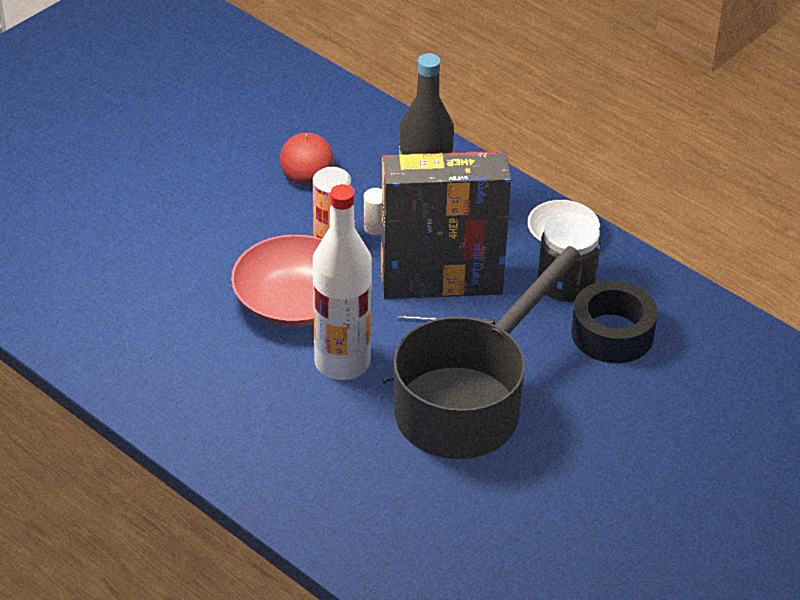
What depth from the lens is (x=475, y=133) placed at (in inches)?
160.05

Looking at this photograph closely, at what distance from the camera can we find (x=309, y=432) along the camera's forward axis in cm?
266.1

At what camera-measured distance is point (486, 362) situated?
2724mm

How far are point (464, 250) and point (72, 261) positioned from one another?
0.564m

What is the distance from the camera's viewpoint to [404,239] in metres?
2.769

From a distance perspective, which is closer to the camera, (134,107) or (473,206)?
(473,206)

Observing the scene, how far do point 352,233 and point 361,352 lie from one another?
0.197m

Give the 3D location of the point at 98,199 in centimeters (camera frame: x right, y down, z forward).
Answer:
(-44.4, -14.8, 298.8)

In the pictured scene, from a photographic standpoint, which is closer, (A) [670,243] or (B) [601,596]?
(B) [601,596]

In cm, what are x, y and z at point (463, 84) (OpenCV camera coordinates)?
(13.1, -44.4, 418.0)

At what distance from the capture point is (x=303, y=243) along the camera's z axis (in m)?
2.875

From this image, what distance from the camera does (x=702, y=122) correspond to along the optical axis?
13.464 ft

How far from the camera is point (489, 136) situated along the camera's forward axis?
4.059 metres

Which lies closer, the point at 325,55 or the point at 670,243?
the point at 670,243

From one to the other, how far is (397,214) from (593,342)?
31.7 centimetres

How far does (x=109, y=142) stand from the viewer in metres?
3.083

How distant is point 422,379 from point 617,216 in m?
1.254
